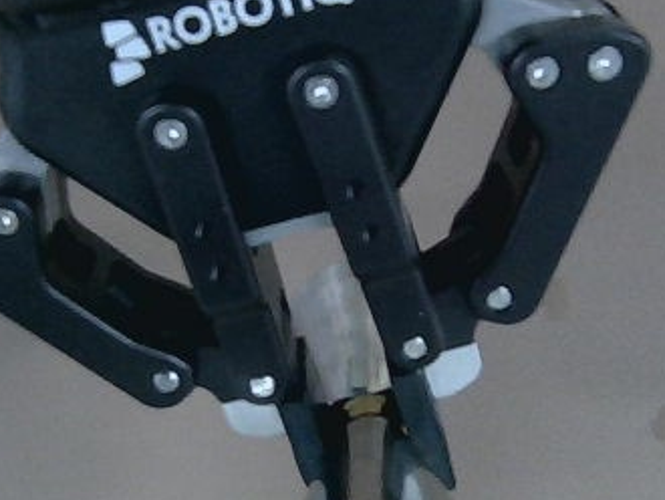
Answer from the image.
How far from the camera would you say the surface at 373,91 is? 0.159 meters, roughly.
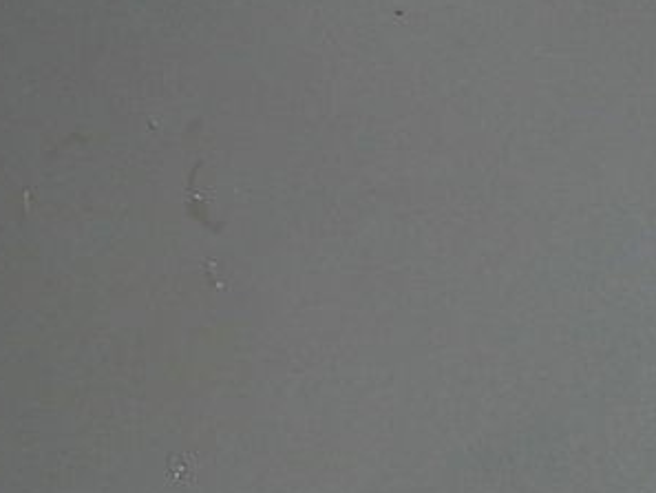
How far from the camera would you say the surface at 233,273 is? 0.325 meters, roughly.
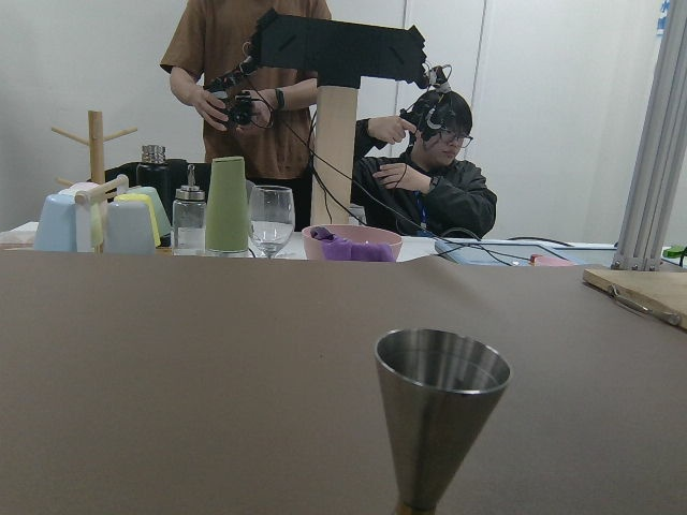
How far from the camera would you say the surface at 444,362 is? 0.186 meters, roughly.
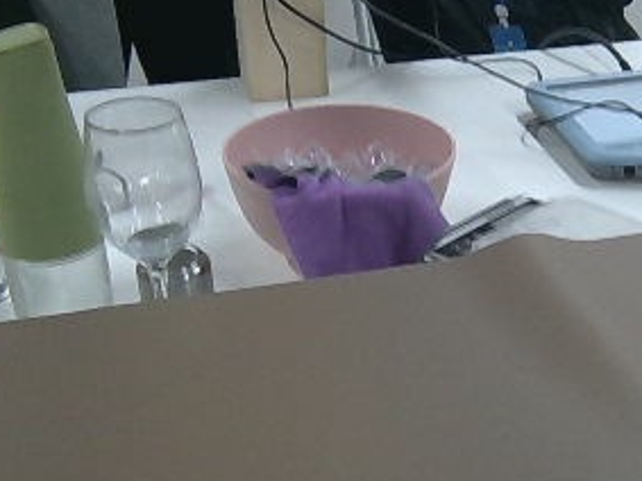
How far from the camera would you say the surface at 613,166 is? 1.034 meters, roughly.
